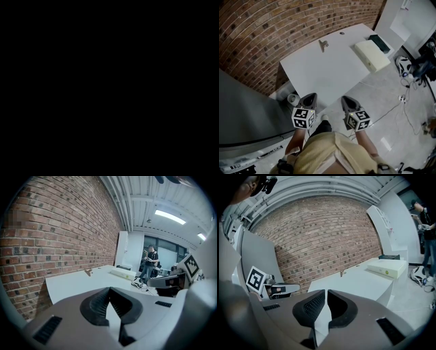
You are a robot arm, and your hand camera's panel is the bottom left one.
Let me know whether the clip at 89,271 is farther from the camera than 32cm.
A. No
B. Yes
B
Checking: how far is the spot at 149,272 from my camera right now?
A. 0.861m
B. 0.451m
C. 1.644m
C
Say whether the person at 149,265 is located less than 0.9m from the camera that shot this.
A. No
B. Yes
A
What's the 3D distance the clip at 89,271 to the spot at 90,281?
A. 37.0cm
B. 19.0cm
B
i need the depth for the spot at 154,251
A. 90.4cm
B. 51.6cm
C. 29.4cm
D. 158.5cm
D
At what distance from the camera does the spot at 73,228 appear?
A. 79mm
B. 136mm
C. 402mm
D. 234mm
C
